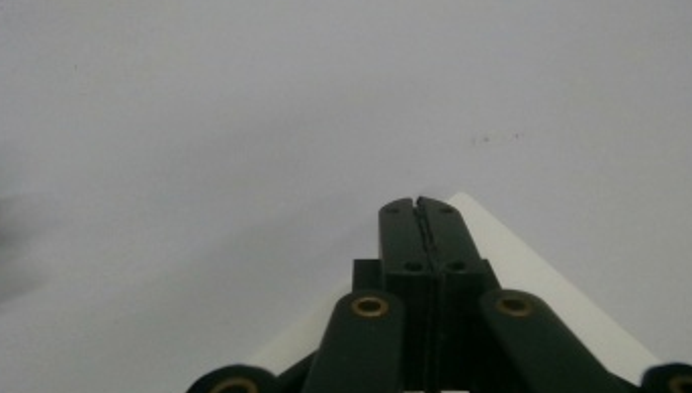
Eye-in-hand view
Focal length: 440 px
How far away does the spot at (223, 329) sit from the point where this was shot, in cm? around 13.3 cm
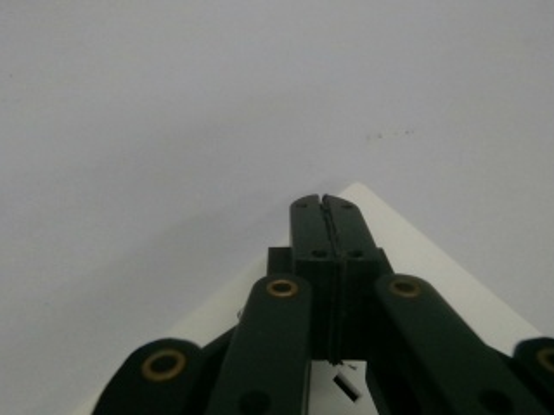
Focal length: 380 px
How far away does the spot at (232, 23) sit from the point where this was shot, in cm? around 21.3 cm
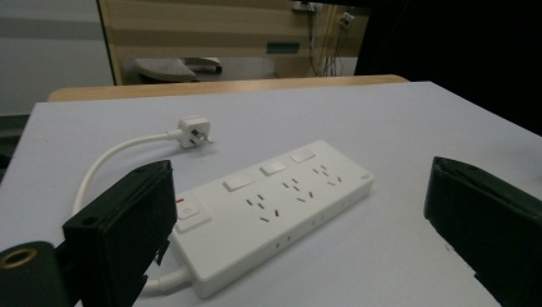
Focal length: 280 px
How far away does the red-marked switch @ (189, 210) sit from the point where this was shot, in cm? around 23.6 cm
